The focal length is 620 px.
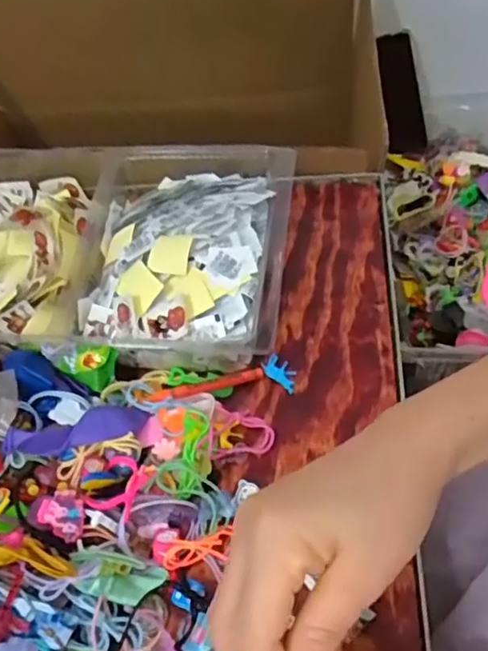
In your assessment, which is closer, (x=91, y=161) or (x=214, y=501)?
(x=214, y=501)

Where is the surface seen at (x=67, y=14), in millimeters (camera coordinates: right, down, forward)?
(-223, -393, 786)

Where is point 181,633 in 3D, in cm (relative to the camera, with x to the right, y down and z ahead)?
(-3.9, 19.0, 37.4)

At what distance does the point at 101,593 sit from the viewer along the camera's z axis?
0.364 meters

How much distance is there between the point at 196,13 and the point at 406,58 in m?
0.278

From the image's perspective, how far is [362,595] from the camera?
9.87 inches

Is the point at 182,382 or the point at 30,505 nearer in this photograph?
the point at 30,505

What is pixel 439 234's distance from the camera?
2.648ft

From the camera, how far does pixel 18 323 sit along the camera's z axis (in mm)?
481

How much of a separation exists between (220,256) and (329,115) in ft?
1.606

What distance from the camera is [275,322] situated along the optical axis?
48.1 centimetres

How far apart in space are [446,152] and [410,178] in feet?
0.285

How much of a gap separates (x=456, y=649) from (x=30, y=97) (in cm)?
86.8

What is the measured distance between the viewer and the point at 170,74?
2.763ft

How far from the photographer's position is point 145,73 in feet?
2.777

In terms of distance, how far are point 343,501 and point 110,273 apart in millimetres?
294

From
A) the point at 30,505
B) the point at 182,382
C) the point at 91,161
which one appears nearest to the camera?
the point at 30,505

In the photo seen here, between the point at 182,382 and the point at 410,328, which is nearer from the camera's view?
the point at 182,382

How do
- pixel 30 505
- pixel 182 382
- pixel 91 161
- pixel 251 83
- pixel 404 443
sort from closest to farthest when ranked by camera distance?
1. pixel 404 443
2. pixel 30 505
3. pixel 182 382
4. pixel 91 161
5. pixel 251 83

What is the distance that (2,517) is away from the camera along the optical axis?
1.226ft

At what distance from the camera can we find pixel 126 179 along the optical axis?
568 millimetres

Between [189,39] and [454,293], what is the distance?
46.1cm

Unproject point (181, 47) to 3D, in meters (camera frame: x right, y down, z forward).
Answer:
(-0.081, -0.358, 0.801)
